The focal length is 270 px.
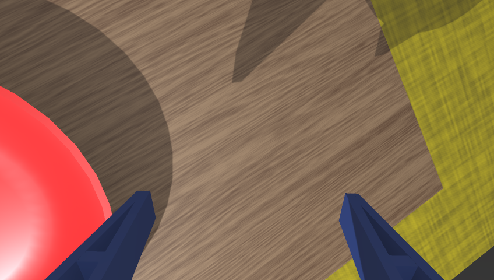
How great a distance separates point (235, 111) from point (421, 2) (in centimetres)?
14.6

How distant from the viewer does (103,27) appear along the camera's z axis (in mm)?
132

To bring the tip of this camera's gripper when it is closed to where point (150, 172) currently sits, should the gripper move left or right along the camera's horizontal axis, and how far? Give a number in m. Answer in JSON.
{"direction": "left", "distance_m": 0.053}

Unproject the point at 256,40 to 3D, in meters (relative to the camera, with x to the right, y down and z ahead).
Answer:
(0.006, -0.057, 0.152)

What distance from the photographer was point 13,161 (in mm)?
125

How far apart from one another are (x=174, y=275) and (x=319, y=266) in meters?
0.10

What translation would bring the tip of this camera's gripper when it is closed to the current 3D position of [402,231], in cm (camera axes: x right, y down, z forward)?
(11.6, 4.6, 10.9)

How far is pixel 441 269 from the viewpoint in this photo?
21.5cm

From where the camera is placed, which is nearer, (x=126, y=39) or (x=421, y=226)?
(x=126, y=39)

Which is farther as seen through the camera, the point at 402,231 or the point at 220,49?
the point at 402,231

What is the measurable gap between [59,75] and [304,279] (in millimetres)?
188

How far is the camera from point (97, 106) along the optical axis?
135 millimetres

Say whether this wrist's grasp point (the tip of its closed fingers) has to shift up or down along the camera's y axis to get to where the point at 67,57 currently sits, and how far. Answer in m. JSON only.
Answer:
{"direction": "up", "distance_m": 0.062}

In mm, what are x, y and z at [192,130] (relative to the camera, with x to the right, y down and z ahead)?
(-31, -5, 149)

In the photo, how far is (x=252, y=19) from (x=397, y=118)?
0.392ft

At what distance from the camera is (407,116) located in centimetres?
18.6

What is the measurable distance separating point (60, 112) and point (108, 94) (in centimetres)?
2.4

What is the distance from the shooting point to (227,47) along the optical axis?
5.85 inches

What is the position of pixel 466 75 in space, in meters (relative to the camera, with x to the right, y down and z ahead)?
(0.161, -0.047, 0.196)

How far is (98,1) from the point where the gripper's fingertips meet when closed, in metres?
0.12

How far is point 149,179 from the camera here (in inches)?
5.78

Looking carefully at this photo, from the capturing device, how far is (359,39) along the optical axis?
169 millimetres

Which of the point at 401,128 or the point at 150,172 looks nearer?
the point at 150,172

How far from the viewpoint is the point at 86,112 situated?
134 millimetres
